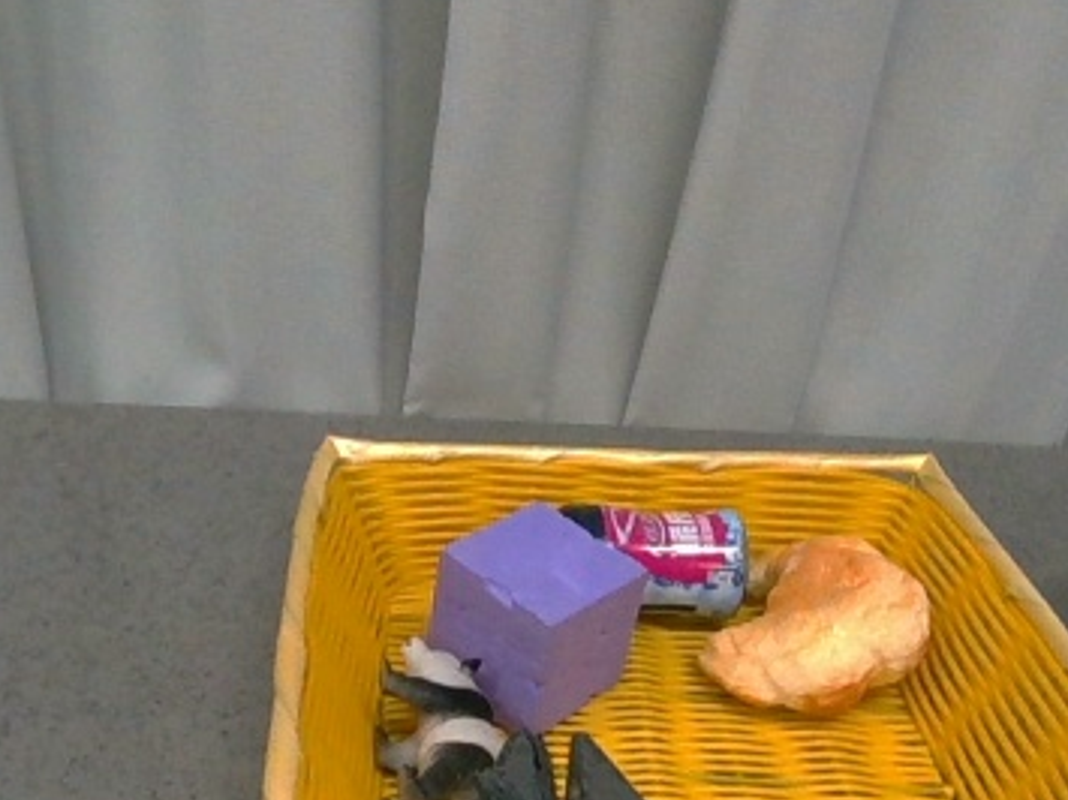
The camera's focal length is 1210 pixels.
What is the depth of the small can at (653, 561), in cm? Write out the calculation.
True size ≈ 3.9 cm
Endpoints: (652, 607), (655, 514)
Size in the image = √((655 − 652)² + (607 − 514)²) = 93 px
Distance = focal length × true size / size in the image = 1210 × 3.9 / 93 = 50.7 cm
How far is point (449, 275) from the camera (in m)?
0.607
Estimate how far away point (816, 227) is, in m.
0.608
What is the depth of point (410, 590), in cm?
53.3
